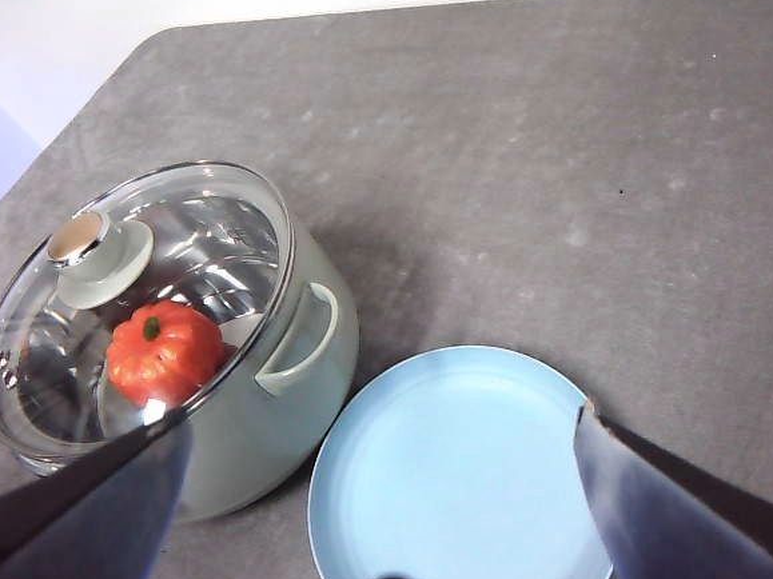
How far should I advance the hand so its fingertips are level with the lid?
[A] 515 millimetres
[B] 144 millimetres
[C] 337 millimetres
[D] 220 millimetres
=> [C] 337 millimetres
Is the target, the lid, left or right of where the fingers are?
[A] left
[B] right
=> [A] left
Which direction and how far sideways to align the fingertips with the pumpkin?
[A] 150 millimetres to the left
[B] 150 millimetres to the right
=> [A] 150 millimetres to the left
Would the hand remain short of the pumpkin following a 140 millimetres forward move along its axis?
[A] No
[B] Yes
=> [B] Yes
